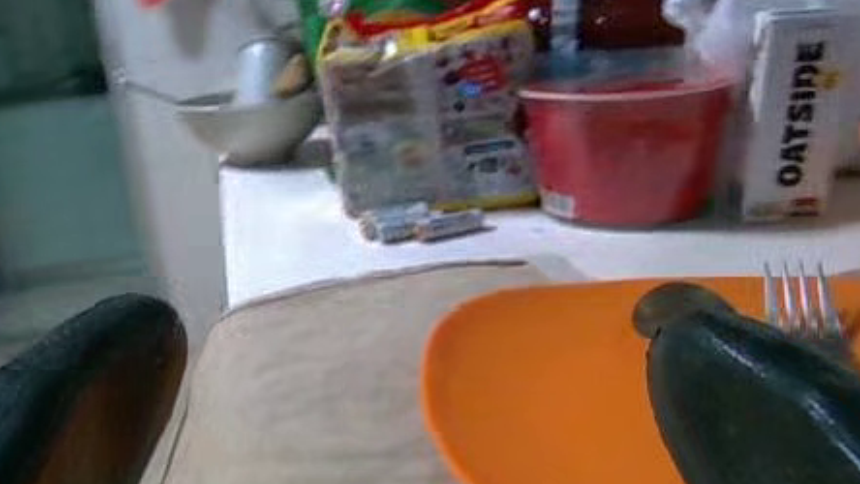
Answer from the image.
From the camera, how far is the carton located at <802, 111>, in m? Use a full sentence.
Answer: Looking through the camera, the carton located at <802, 111> is about 0.427 metres away.
